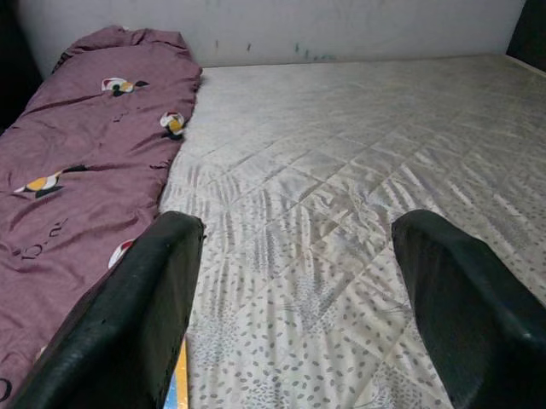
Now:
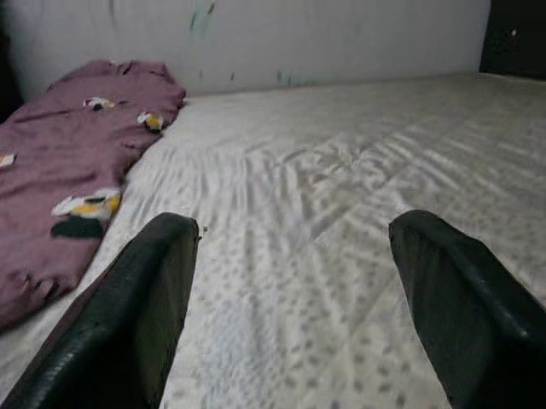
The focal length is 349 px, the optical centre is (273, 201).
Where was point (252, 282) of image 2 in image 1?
[275, 363]
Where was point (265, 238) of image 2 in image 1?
[284, 310]
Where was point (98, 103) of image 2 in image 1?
[116, 84]
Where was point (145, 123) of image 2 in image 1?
[168, 127]
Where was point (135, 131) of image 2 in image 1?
[159, 140]
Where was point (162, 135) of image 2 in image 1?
[184, 139]
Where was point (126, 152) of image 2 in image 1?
[156, 176]
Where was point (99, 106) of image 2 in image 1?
[117, 87]
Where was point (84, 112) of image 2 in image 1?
[105, 98]
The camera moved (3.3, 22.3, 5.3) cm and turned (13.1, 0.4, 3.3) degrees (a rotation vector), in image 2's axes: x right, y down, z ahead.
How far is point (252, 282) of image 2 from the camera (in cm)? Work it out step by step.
Same point in image 1: (275, 363)
Lens distortion: small
Corrected for the turn = (275, 363) rotated by (-13.1, -0.4, -3.3) degrees = (286, 473)
Shift in y = 473 - 282 = 191 px
Pixels from centre = 473 - 201 = 272 px
Depth = (focal length * move down - pixels from centre * move ahead) / shift = (349 * 22.3 - 272 * 5.3) / 191 = (7782.7 - 1441.6) / 191 = 6341.1 / 191 = 33.2 cm
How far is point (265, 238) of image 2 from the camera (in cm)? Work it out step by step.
Same point in image 1: (284, 310)
Lens distortion: small
Corrected for the turn = (284, 310) rotated by (-13.1, -0.4, -3.3) degrees = (292, 405)
Shift in y = 405 - 238 = 167 px
Pixels from centre = 405 - 201 = 204 px
Depth = (focal length * move down - pixels from centre * move ahead) / shift = (349 * 22.3 - 204 * 5.3) / 167 = (7782.7 - 1081.2) / 167 = 6701.5 / 167 = 40.1 cm
